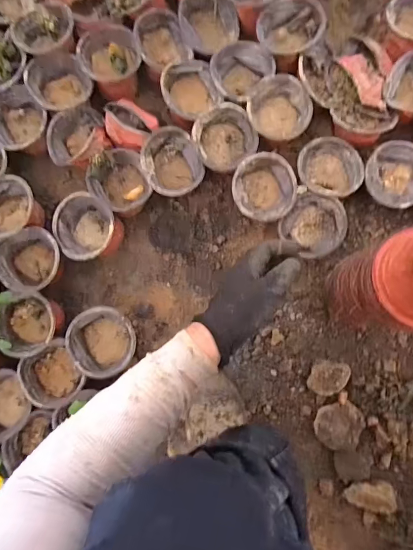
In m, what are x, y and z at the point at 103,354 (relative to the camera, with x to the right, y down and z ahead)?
(-0.163, 0.126, 0.586)

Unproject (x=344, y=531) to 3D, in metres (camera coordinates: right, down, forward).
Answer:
(0.217, 0.403, 0.562)

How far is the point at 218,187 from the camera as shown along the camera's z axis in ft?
2.087

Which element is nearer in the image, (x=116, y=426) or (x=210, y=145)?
(x=116, y=426)

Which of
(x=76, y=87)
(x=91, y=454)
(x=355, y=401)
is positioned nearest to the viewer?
(x=91, y=454)

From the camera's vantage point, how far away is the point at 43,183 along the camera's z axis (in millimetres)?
651

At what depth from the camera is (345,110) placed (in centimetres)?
59.4

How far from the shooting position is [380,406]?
55.6cm

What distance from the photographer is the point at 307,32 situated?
606mm

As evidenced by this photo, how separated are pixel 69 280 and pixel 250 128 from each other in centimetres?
38.5

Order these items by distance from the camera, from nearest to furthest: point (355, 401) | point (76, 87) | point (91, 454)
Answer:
point (91, 454) → point (355, 401) → point (76, 87)

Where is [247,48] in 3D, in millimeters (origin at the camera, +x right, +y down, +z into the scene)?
(66, -363, 609)

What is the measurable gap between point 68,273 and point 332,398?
1.586 feet

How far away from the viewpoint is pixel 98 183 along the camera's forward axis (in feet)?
1.930

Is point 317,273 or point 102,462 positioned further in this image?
point 317,273

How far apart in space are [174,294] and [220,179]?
0.209 meters

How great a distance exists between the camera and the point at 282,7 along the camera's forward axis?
609mm

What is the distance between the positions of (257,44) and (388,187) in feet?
1.010

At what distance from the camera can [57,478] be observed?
29.8cm

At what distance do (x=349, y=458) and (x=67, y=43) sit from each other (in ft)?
2.623

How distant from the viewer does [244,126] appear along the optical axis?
0.589 metres

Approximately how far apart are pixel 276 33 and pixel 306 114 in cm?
14.8

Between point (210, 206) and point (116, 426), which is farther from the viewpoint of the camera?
point (210, 206)
